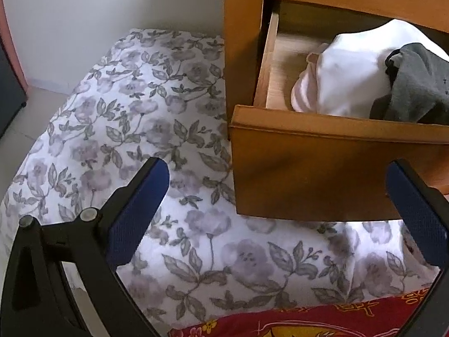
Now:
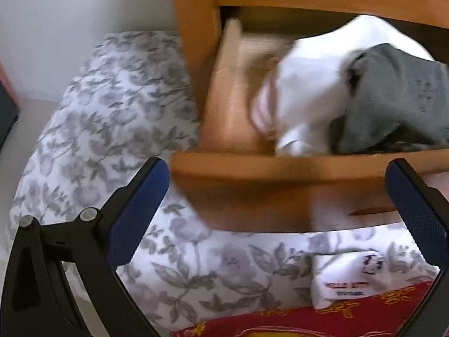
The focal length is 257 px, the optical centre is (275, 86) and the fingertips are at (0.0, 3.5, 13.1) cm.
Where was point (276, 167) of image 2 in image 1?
[331, 124]
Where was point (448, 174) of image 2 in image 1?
out of view
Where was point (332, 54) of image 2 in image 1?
[369, 49]
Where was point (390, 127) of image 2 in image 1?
[426, 108]
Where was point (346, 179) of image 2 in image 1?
[395, 141]
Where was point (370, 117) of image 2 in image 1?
[410, 98]
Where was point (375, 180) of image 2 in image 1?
[421, 145]
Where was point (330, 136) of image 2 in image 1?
[373, 115]
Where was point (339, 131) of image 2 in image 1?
[382, 109]
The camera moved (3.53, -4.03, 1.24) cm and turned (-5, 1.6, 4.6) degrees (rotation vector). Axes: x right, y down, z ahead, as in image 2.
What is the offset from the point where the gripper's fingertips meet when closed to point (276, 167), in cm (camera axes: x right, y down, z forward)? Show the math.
Same point in image 1: (331, 124)
Lens distortion: small
Corrected for the turn = (331, 124) rotated by (5, -1.6, -4.6) degrees = (325, 97)
Parallax in y = 97 - 167 = -70 px
Pixels from centre = 97 - 86 = 11 px
Depth = (focal length · move down - pixels from centre · move ahead) / parallax = (257 · (-4.03) - 11 · 1.24) / (-70) = (-1035.71 - 13.64) / (-70) = -1049.35 / (-70) = 15.0 cm
Right of the camera ≈ 0.1 cm
Down from the camera ≈ 4.9 cm
From the fingertips = (right, down, depth) - fingertips = (0.1, 4.9, 15.0) - (0.0, 3.5, 13.1) = (0.1, 1.4, 1.9) cm
Between the fingers? no
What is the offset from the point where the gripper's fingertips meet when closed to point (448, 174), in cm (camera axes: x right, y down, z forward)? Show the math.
Same point in image 1: out of view, so can't triangulate
Depth by eye ≈ 15.6 cm
Right of the camera ≈ 13.3 cm
Down from the camera ≈ 6.8 cm
From the fingertips = (right, down, depth) - fingertips = (13.3, 6.8, 15.6) - (0.0, 3.5, 13.1) = (13.3, 3.3, 2.5) cm
Between the fingers? no
